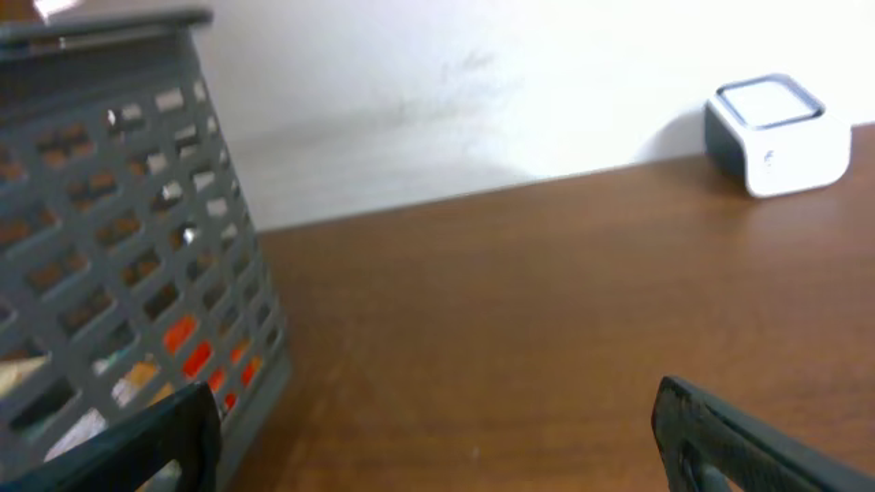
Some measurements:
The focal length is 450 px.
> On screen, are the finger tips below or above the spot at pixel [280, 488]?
above
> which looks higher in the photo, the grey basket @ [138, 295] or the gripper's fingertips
the grey basket @ [138, 295]
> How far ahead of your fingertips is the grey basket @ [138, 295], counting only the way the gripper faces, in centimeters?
approximately 12.9cm
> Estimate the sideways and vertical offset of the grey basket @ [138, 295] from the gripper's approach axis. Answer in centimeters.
left by 16.0cm; down by 5.5cm
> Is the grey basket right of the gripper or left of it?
left
